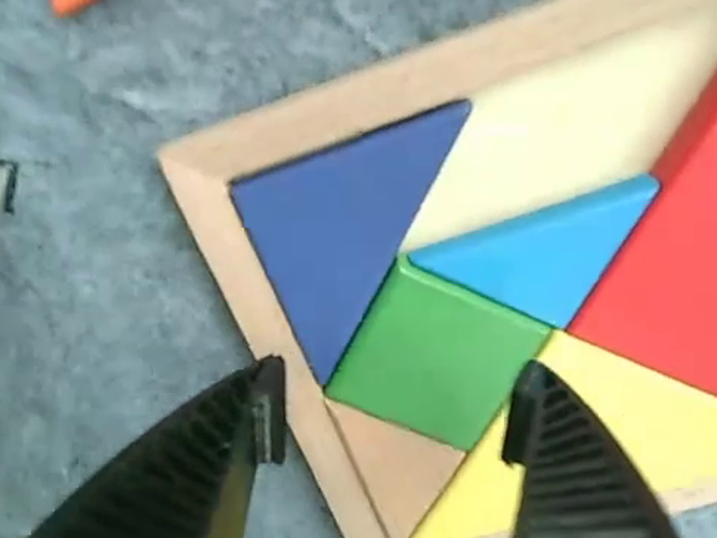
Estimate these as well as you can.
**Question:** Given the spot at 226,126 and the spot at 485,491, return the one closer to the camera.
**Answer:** spot at 226,126

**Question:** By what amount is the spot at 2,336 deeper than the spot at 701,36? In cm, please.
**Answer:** 2.4

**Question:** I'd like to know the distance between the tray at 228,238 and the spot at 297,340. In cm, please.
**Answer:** 2.7

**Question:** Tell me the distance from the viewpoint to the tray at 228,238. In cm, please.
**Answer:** 12.9

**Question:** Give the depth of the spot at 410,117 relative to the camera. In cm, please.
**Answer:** 12.2

